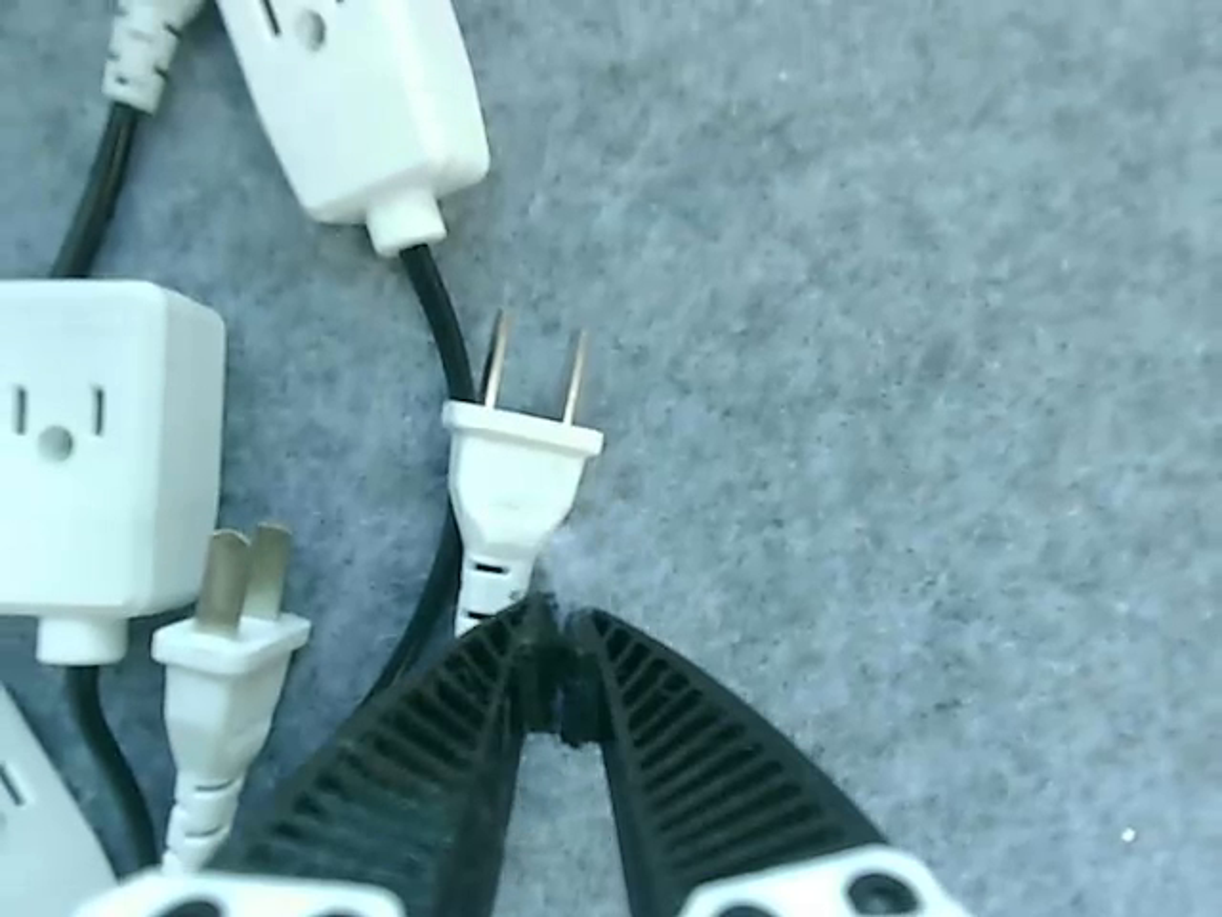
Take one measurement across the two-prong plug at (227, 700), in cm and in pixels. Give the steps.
Actual span ~ 1.7 cm
Edge pixels: (167, 676), (271, 718)
Apparent span = sqrt((271 - 167)**2 + (718 - 676)**2) = 112 px
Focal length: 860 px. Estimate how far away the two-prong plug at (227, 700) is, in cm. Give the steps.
Depth = focal length * actual span / apparent span = 860 * 1.7 / 112 = 13.1 cm
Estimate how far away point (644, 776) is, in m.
0.09
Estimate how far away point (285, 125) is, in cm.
12.9
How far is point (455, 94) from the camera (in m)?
0.13
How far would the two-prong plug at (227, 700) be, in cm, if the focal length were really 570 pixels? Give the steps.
Depth = focal length * actual span / apparent span = 570 * 1.7 / 112 = 8.7 cm
